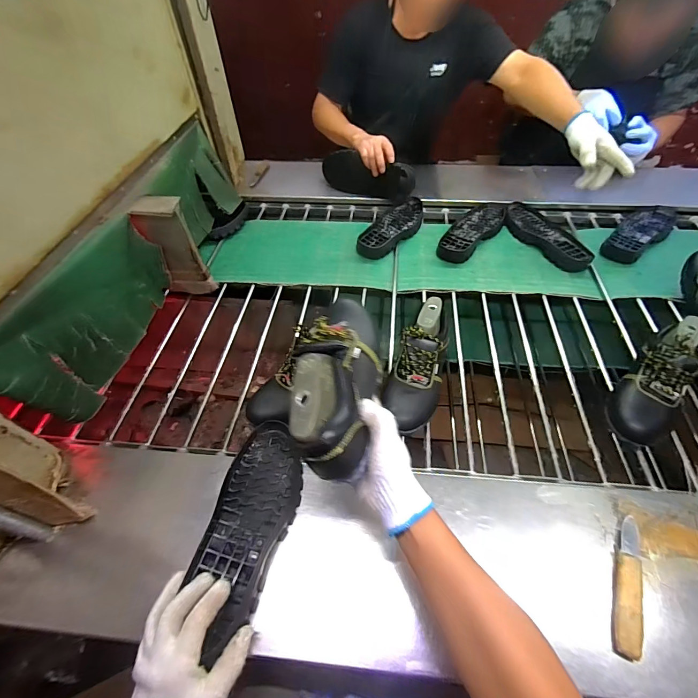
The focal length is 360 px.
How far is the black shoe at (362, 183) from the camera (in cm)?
106.6
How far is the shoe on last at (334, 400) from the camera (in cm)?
45.1
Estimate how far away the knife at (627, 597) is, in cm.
45.4
